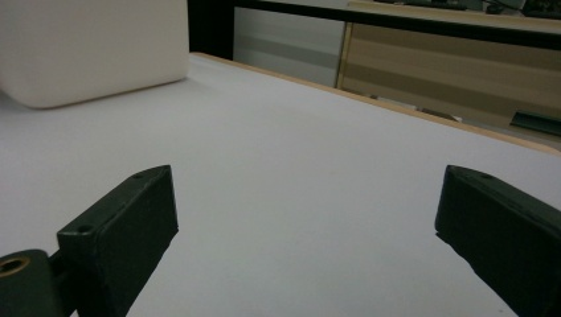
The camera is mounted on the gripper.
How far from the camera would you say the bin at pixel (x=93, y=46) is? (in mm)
353mm

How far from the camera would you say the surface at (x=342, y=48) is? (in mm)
1484mm

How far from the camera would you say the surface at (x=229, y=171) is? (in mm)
267mm

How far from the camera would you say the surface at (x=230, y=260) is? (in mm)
179mm

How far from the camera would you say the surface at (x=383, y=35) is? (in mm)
1363mm

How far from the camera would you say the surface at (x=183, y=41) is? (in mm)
454mm

